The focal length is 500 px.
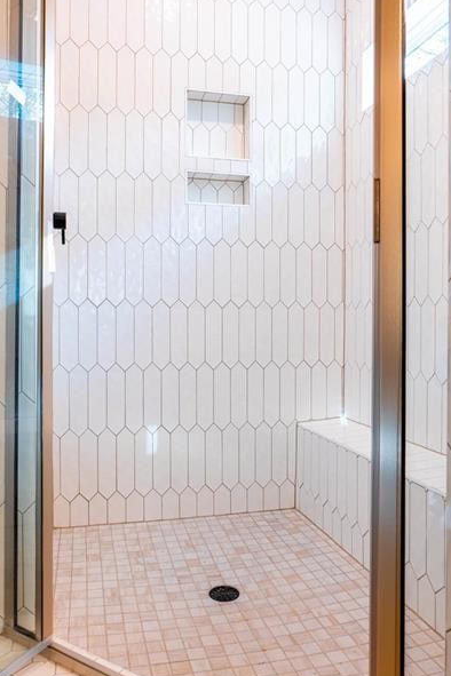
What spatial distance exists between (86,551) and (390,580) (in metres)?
1.48

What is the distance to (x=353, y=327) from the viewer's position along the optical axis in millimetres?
2457

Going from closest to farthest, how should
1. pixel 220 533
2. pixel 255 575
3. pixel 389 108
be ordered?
pixel 389 108
pixel 255 575
pixel 220 533

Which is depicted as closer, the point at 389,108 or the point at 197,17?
the point at 389,108

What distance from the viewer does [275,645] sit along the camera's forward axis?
1438 mm

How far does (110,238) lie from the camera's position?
7.24ft

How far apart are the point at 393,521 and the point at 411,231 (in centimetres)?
46

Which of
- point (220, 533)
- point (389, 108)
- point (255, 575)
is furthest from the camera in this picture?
point (220, 533)

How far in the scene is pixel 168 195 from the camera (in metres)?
2.26

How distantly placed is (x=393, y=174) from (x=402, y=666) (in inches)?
31.1

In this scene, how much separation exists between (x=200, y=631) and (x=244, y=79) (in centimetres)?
224

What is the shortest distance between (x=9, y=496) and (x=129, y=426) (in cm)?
100

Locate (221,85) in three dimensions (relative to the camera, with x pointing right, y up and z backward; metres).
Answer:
(-0.02, 1.18, -2.29)

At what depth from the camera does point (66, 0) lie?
82.0 inches

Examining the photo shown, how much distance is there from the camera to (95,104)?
2151 mm

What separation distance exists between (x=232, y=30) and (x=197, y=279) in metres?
1.18

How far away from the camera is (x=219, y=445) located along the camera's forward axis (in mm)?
2385

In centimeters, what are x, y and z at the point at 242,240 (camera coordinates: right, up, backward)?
(8, 46, -237)

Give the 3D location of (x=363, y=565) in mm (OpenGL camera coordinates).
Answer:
(512, -846, -1900)

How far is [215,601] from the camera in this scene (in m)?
1.65

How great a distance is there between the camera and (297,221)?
2442 millimetres

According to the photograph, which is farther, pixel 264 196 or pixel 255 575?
pixel 264 196

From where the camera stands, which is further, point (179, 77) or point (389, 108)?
point (179, 77)
